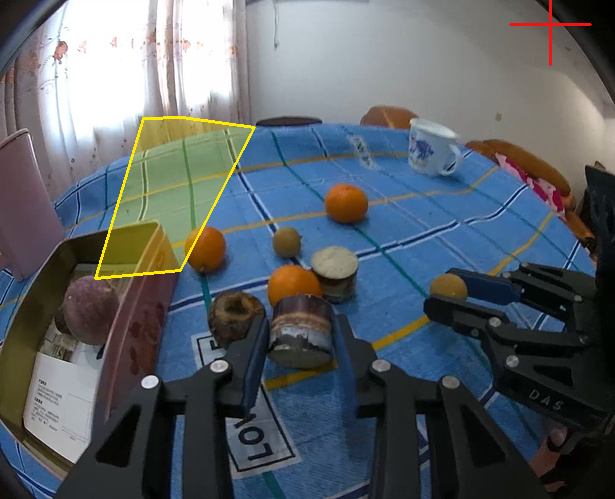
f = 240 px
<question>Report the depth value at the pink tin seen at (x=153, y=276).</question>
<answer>~5.5 inches</answer>
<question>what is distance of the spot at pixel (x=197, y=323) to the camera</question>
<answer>~5.9 inches</answer>
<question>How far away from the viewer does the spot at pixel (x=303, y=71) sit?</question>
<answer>~71.0 inches</answer>
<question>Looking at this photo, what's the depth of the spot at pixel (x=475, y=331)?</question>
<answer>~3.7 inches</answer>
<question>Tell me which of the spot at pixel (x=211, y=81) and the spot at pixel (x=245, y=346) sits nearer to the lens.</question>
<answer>the spot at pixel (x=245, y=346)</answer>
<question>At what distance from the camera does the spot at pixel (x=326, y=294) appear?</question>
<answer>~6.2 inches</answer>
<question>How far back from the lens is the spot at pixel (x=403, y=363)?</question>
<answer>~5.0 inches</answer>
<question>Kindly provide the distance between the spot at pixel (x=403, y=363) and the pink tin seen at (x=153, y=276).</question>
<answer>~6.9 inches</answer>
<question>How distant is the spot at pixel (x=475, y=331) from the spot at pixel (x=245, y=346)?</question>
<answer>~4.5 inches</answer>
